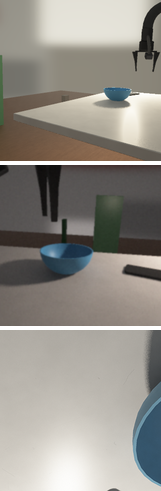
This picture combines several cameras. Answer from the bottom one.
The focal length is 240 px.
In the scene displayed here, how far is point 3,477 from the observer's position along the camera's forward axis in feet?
1.165

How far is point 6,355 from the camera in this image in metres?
0.247

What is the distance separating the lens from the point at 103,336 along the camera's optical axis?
0.238m

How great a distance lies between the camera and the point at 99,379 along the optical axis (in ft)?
0.867

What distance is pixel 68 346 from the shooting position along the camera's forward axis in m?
0.243

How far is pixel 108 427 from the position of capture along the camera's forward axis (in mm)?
304

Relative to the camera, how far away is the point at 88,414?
29.2cm

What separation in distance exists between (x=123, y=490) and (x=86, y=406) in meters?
0.171

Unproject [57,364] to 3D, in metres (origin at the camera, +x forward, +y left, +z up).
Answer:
(0.254, 0.025, 0.048)

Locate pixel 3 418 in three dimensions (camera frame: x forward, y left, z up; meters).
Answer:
(0.293, 0.094, -0.010)

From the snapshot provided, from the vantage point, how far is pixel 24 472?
34.9 centimetres

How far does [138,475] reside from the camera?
1.170 ft

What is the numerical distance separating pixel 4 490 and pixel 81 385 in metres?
0.218

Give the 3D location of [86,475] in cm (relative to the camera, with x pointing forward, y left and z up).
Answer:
(35.5, -0.9, -9.7)
